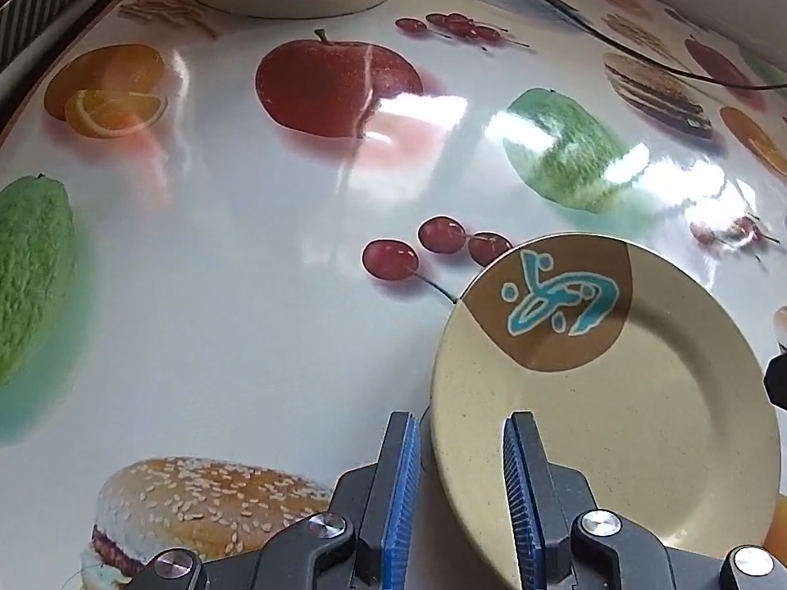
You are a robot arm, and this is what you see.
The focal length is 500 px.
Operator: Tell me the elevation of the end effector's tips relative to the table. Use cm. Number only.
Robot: 2.8
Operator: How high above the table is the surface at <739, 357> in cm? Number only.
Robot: 1.8
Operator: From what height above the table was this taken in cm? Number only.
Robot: 15.3
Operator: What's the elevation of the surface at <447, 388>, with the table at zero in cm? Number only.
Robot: 1.9
